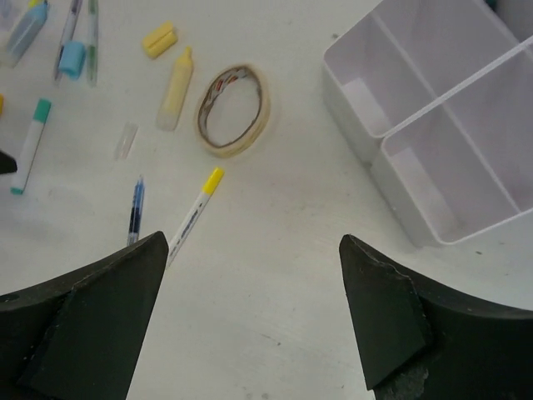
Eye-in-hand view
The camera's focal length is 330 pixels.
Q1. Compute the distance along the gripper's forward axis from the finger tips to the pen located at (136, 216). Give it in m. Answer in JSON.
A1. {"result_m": 0.132}

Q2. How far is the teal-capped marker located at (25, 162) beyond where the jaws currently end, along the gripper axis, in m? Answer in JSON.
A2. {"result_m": 0.204}

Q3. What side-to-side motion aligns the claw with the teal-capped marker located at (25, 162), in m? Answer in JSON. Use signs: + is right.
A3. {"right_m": -0.288}

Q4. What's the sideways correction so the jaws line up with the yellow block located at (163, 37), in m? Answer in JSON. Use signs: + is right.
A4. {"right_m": -0.118}

